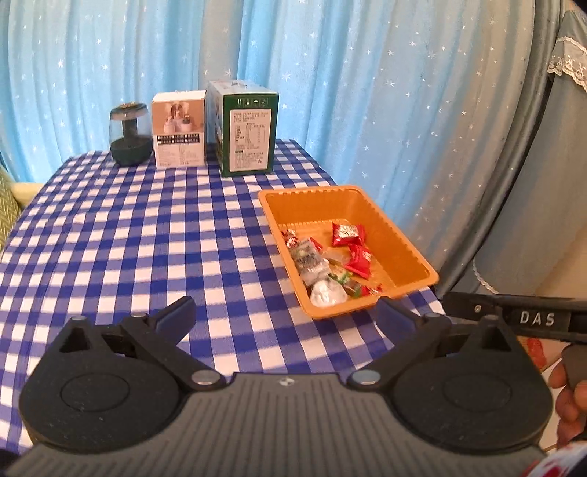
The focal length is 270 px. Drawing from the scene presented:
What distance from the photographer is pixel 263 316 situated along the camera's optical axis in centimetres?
35.5

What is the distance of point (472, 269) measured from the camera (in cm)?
109.4

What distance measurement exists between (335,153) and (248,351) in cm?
82.3

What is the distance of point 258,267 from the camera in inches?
16.74

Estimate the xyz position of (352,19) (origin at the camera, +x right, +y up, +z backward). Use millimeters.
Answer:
(214, 684, -669)

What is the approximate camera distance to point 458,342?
74 mm

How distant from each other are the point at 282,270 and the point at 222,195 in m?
0.24

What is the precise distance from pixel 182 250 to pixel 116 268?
0.384 feet

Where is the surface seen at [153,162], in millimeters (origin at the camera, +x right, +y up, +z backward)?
(-359, 188, -667)

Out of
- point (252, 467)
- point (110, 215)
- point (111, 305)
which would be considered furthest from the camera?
point (110, 215)

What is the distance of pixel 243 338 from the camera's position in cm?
32.4

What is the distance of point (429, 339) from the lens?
7.3cm

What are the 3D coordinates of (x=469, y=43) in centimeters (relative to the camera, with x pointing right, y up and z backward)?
(67.9, 69.9, -66.1)

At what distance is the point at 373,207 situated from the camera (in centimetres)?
48.5

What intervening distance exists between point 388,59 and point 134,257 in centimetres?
91.0

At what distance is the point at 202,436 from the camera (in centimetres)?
4.0

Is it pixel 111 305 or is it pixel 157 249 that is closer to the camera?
pixel 111 305

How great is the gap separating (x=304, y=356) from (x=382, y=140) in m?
0.84

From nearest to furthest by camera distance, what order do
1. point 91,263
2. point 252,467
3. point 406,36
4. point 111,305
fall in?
point 252,467 → point 111,305 → point 91,263 → point 406,36

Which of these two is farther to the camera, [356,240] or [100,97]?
[100,97]

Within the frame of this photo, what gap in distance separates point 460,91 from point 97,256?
4.047ft

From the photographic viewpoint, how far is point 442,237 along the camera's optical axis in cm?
118.0

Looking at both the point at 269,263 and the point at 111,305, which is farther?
the point at 269,263
